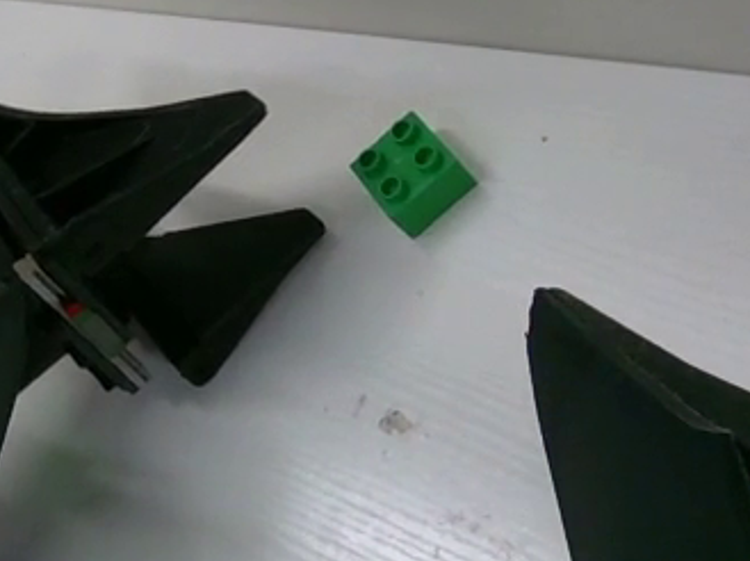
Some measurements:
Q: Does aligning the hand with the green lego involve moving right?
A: yes
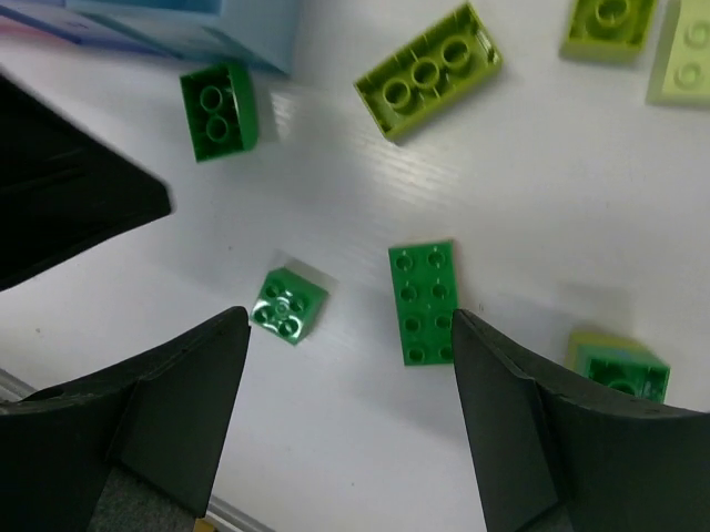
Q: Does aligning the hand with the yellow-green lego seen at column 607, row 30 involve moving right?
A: yes
